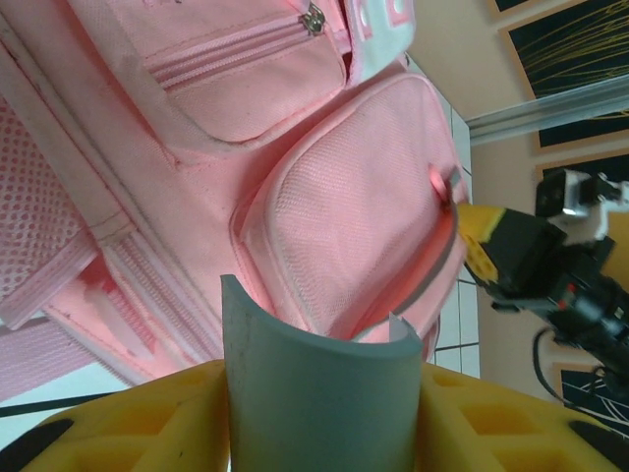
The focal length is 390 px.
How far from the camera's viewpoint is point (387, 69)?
0.844 feet

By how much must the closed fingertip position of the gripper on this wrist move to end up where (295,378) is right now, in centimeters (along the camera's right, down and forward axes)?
(-0.4, -1.1, -3.1)

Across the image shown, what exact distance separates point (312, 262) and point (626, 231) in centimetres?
66.5

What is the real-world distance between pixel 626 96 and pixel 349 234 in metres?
0.69

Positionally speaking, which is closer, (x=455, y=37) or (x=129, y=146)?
(x=129, y=146)

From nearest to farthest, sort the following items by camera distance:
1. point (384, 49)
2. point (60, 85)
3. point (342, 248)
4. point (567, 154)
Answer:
point (60, 85) → point (342, 248) → point (384, 49) → point (567, 154)

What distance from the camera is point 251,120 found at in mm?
149

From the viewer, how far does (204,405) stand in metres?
0.07

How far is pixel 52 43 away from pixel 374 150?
16.0cm

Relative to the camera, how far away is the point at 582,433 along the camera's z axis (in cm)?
6.0

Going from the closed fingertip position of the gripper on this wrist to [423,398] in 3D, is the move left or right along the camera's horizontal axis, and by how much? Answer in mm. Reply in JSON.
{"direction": "right", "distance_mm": 20}

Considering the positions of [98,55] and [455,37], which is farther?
[455,37]

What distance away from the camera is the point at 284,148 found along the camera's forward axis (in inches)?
7.11

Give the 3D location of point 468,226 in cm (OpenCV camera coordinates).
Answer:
(12.4, -0.9, 30.9)

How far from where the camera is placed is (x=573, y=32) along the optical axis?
0.54 metres

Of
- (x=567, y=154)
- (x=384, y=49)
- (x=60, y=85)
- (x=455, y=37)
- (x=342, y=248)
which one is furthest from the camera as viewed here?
(x=567, y=154)

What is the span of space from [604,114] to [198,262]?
0.77 metres

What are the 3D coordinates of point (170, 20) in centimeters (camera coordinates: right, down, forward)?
(-4.8, -7.3, 13.0)

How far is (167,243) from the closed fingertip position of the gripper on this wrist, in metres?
0.08

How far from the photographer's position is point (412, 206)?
0.26 metres

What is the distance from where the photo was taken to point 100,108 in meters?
0.12

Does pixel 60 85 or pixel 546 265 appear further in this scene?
pixel 546 265

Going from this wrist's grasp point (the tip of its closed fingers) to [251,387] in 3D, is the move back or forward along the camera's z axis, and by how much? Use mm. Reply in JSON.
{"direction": "back", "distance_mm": 24}

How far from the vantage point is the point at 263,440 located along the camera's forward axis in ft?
0.22

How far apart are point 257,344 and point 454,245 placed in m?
0.24

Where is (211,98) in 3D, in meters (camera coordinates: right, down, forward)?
(-0.036, -0.050, 0.139)
